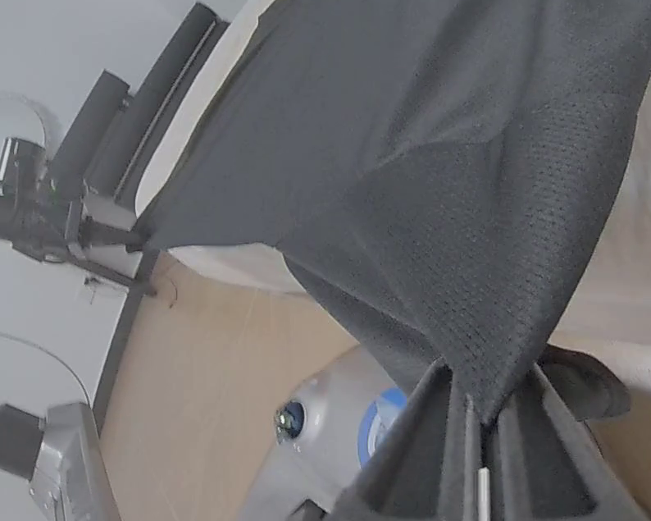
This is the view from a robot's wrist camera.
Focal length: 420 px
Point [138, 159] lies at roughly 7.3 ft from the camera.
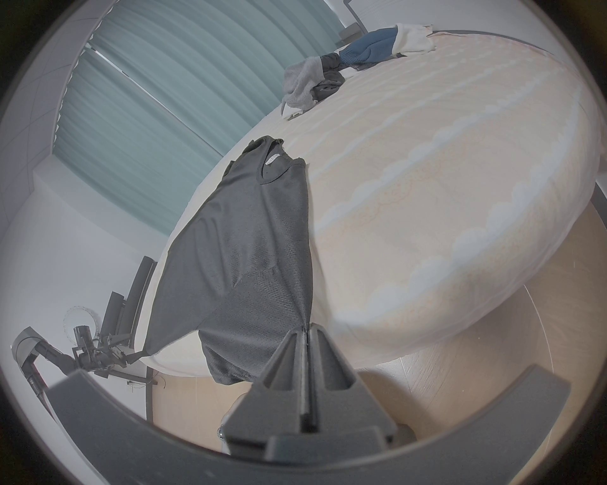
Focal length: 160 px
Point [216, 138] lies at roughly 4.3 ft from the camera.
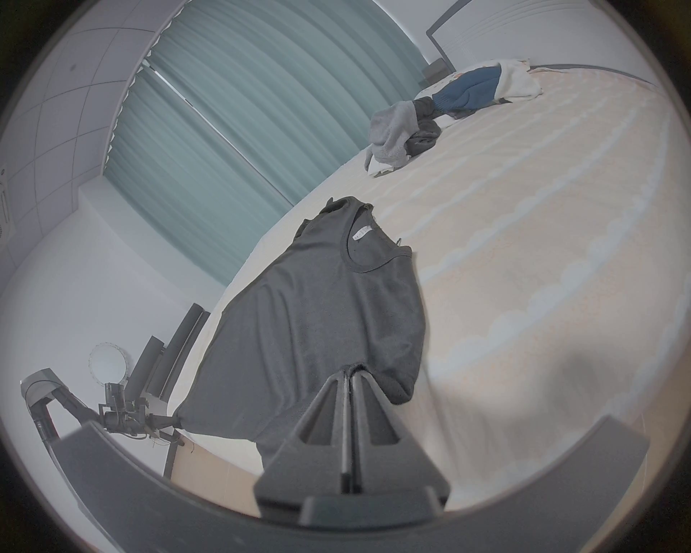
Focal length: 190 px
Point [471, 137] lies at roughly 0.8 ft from the camera.
